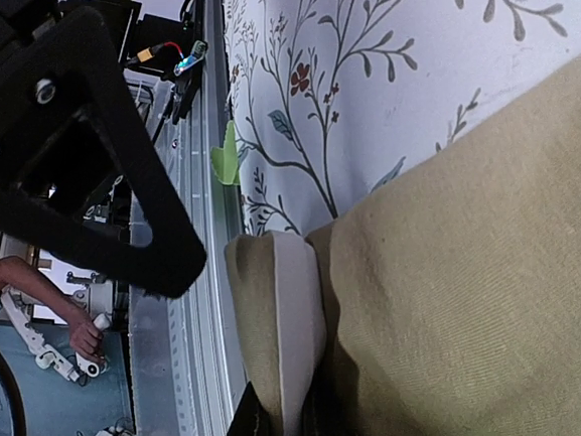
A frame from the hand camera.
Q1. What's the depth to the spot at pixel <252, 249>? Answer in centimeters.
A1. About 9.1 centimeters

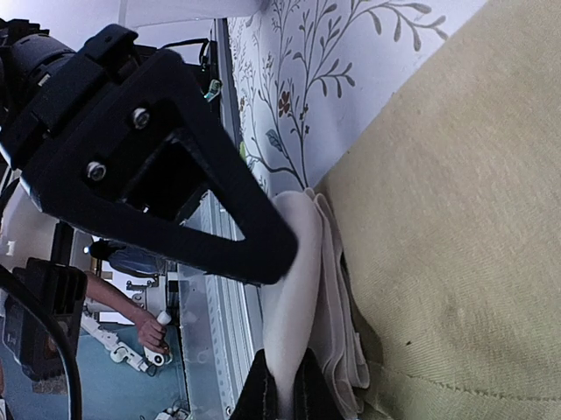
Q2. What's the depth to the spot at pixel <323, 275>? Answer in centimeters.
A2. About 9.4 centimeters

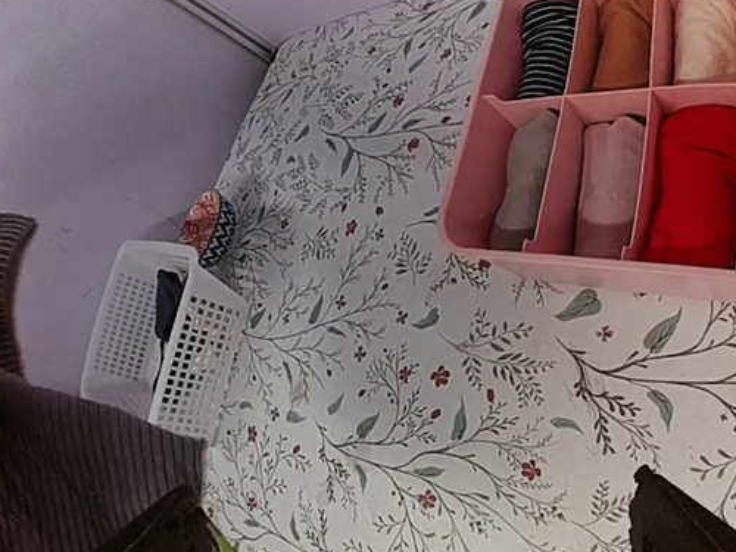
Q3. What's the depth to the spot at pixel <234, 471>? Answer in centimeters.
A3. About 53.2 centimeters

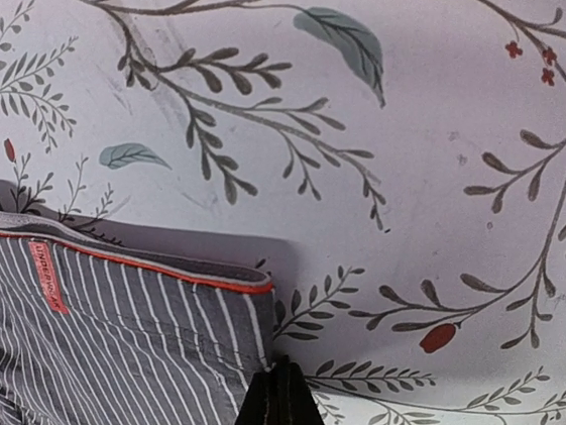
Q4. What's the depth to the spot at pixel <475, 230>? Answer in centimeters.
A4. About 7.3 centimeters

